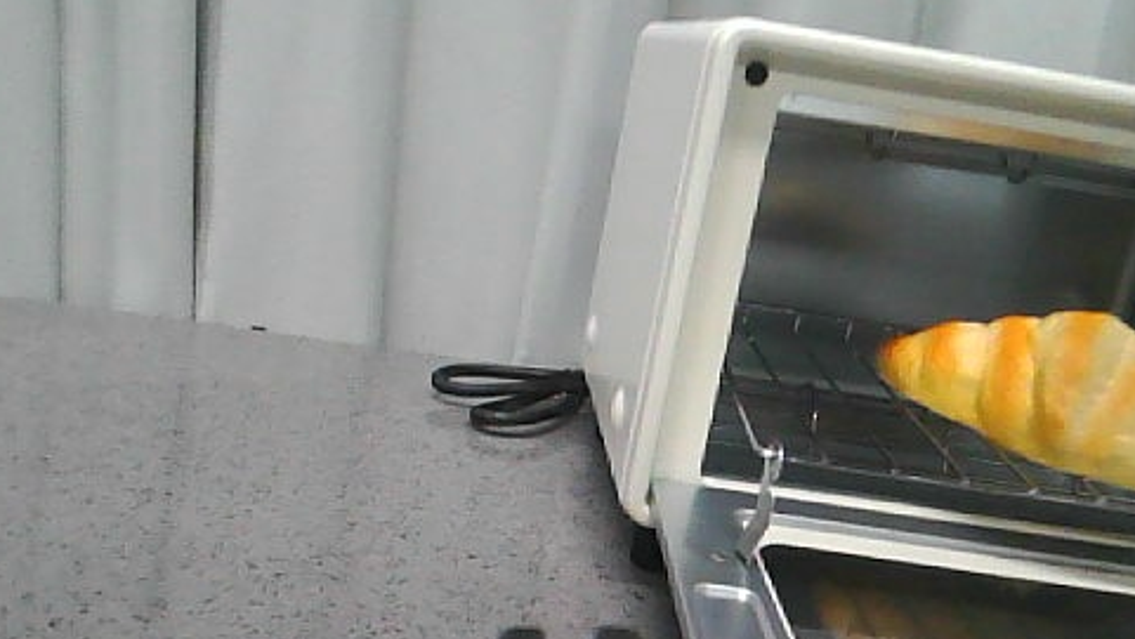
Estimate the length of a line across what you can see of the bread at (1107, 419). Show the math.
True size ~ 5.2 cm
Edge pixels: (1090, 477), (1134, 333)
Size in pixels = sqrt((1134 - 1090)**2 + (477 - 333)**2) = 151 px
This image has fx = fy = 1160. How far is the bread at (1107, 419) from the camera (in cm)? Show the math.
Distance from the camera = focal length * true size / size in pixels = 1160 * 5.2 / 151 = 39.9 cm
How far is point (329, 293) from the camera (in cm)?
67.2
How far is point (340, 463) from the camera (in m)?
0.50
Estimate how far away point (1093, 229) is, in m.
0.59
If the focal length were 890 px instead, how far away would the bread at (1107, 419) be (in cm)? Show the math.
Distance from the camera = focal length * true size / size in pixels = 890 * 5.2 / 151 = 30.6 cm
